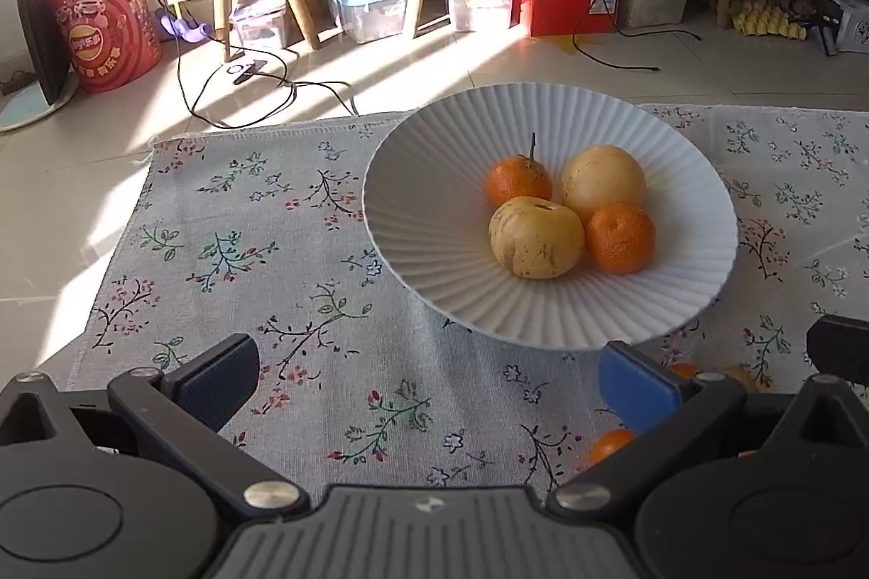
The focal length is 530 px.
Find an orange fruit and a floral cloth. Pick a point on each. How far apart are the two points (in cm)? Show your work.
Orange fruit: at (620, 232), depth ≈ 25.3 cm
Floral cloth: at (245, 232), depth ≈ 31.3 cm
Gap in the image plane ≈ 20.8 cm
Depth gap = 31.3 - 25.3 = 6.0 cm
Straight-line distance = √(gap in the image plane² + depth gap²) = √(20.8² + 6.0²) = 21.6 cm
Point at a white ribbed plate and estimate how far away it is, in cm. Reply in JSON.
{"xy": [422, 194], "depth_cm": 30.2}
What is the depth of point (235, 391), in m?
0.122
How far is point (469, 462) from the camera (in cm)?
21.1
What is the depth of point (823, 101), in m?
1.024
